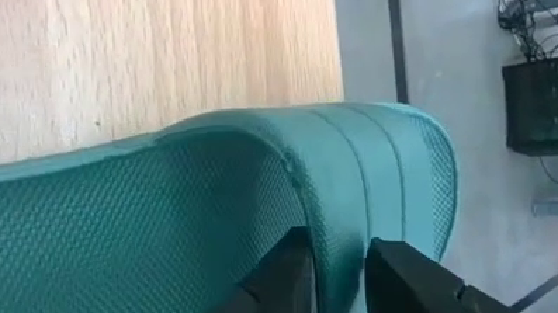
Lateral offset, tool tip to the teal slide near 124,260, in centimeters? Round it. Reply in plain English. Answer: Laterally, the teal slide near 124,260 lies away from the gripper tips by 5 centimeters left.
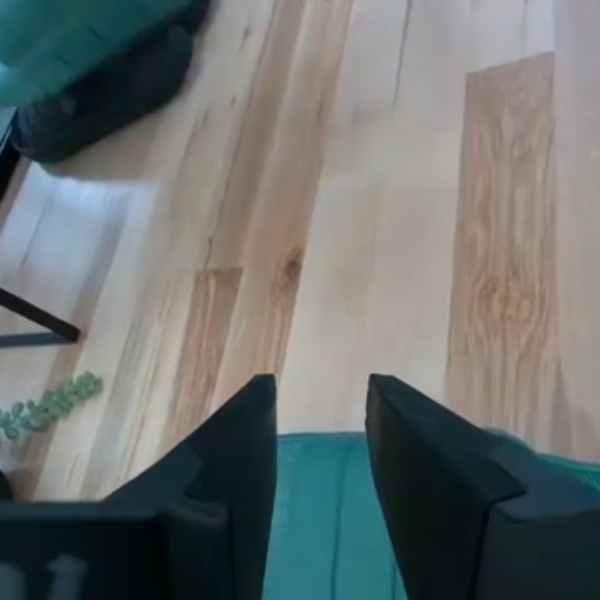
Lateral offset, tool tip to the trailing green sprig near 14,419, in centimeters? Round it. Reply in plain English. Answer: Laterally, the trailing green sprig near 14,419 lies away from the gripper tips by 19 centimeters left.
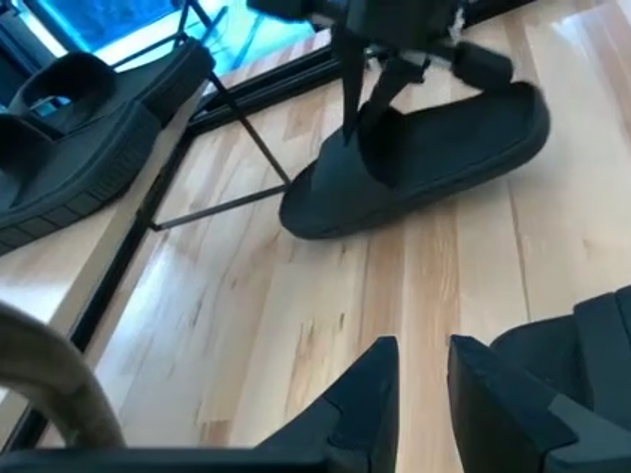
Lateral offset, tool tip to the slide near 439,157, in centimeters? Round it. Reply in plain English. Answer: Laterally, the slide near 439,157 lies away from the gripper tips by 3 centimeters right.
